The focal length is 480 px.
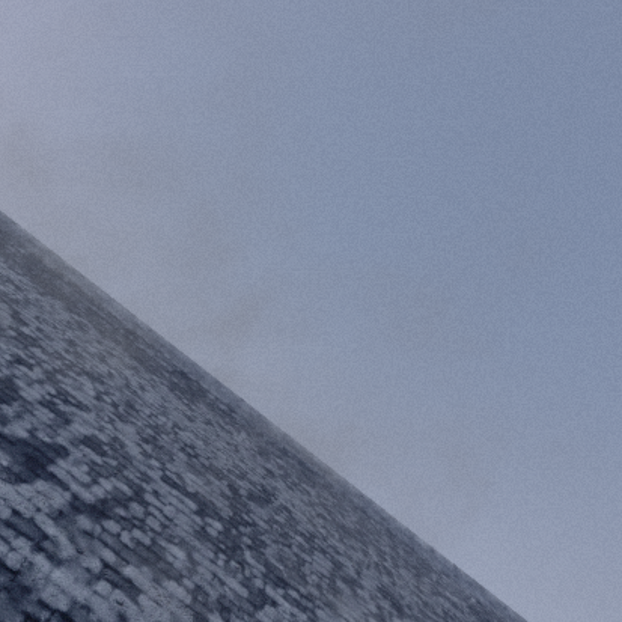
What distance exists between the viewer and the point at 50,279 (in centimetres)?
971

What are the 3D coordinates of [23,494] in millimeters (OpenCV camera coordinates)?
(-2887, 1830, 4886)

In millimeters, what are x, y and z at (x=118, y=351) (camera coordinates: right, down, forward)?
(-3642, 750, 9072)

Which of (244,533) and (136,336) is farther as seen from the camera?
(136,336)

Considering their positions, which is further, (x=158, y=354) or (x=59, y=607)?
(x=158, y=354)

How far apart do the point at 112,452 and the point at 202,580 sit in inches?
78.8

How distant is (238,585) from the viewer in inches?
232

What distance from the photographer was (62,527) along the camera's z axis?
16.0 feet

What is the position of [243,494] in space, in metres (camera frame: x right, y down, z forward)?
(-1.07, 2.86, 7.71)

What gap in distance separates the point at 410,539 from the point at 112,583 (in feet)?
24.1

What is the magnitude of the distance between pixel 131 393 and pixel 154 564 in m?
3.34

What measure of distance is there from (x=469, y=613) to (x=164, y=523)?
6.72 m

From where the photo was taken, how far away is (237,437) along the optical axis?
933 centimetres

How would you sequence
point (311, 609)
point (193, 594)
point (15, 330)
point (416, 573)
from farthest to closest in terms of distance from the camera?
point (416, 573), point (15, 330), point (311, 609), point (193, 594)

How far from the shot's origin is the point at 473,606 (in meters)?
9.94

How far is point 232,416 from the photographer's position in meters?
9.99

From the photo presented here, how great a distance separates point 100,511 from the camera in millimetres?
5397

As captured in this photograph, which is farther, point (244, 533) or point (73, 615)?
point (244, 533)

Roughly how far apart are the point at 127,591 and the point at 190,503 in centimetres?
184

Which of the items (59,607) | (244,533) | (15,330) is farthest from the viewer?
(15,330)

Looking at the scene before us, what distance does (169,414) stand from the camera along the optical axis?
27.2ft

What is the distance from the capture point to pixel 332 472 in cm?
1057

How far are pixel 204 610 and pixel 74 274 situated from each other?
7500 millimetres
